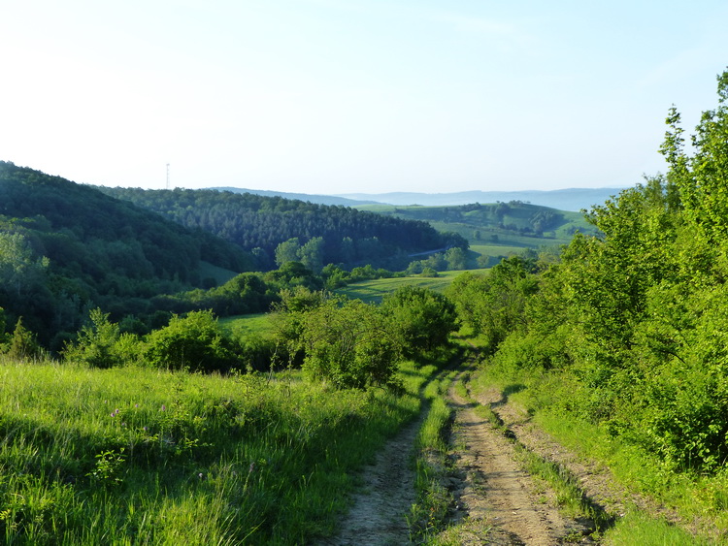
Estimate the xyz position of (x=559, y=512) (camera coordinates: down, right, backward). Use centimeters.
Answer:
(400, 326, -816)

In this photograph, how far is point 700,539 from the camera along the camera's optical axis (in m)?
6.43

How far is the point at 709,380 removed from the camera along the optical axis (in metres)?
8.13

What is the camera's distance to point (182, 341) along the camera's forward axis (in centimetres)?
2455

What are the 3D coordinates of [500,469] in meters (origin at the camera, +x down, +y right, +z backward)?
(4.47, 3.09, -11.10)

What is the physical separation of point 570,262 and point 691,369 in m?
12.4

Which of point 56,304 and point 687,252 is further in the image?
point 56,304

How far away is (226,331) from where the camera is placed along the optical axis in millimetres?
54188

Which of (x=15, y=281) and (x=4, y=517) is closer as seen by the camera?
(x=4, y=517)

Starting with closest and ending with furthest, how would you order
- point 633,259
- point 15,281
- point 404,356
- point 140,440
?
1. point 140,440
2. point 633,259
3. point 404,356
4. point 15,281

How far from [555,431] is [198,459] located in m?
12.1

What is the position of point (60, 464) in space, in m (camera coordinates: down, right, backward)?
(2.39, -3.79, -6.12)

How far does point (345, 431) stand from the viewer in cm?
1148

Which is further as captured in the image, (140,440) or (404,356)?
(404,356)

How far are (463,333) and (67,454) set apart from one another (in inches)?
2699

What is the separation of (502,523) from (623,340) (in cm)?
714

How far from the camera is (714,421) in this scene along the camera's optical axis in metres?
8.11

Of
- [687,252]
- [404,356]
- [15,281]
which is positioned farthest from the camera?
[15,281]

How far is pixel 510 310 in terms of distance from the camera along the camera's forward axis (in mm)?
44188

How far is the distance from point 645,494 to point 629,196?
34.8 feet

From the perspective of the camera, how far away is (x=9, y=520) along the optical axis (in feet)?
15.8

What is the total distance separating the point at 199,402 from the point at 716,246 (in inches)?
394

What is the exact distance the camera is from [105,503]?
18.7 ft
